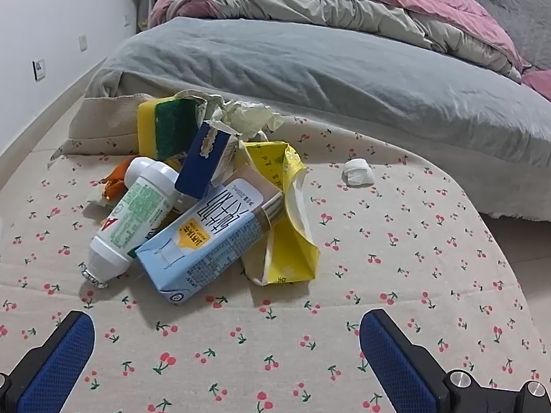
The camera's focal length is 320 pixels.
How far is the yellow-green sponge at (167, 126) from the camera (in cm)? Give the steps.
Real span ~ 6.1 cm
Edges: (167, 97), (167, 158)
Span in pixels = 158 - 97 = 61 px
Distance from the camera = focal length * real span / span in pixels = 320 * 6.1 / 61 = 32.0 cm
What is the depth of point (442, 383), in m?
0.061
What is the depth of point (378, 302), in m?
0.249
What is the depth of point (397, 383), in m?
0.075
